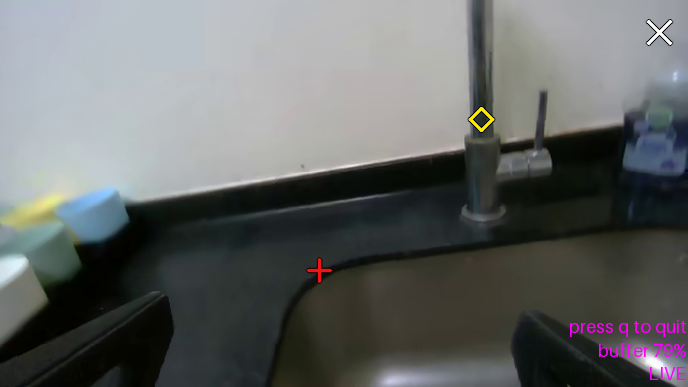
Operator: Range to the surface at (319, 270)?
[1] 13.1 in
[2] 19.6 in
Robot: 1
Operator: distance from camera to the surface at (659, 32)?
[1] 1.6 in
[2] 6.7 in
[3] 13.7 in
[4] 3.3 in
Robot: 3
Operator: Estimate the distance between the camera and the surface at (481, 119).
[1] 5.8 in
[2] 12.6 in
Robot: 2
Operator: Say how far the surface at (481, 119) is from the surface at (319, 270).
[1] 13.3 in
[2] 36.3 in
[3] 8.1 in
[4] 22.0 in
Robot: 3
